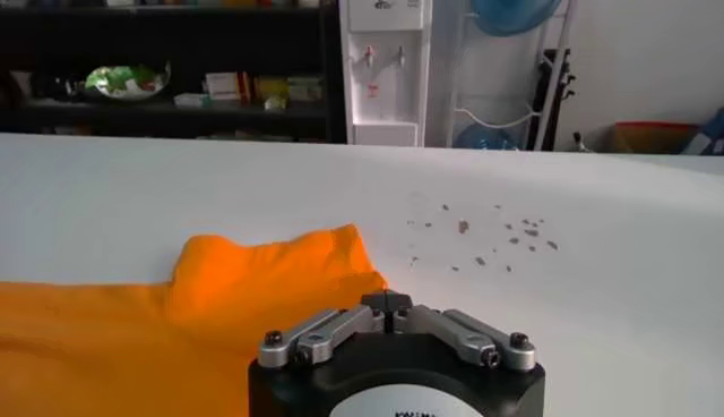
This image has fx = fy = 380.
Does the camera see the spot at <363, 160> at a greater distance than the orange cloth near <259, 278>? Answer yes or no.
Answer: yes
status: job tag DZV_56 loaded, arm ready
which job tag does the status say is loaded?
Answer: DZV_56
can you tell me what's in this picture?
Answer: a robot gripper is at the edge of an orange cloth on a white table, with dark shelves and a white water dispenser in the background.
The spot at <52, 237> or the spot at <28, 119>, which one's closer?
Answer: the spot at <52, 237>
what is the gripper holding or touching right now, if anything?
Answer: its closed fingertips seem to be at the edge of the orange cloth, touching or pinching it.
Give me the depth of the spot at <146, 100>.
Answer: 165.5 cm
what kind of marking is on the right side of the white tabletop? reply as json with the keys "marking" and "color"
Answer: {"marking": "scattered small specks or chips", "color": "brownish grey"}
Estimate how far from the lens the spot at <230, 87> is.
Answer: 164.9 cm
